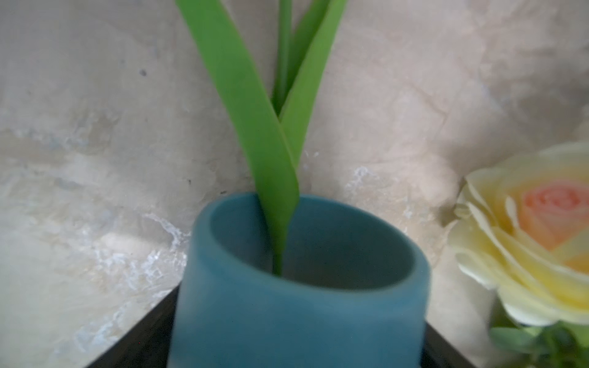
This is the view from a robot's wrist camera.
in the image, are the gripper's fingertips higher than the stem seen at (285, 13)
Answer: no
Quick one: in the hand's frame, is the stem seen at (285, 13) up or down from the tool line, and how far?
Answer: up: 10.5 centimetres
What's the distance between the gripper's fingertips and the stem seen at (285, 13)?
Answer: 11.1 centimetres
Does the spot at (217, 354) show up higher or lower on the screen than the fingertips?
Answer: lower
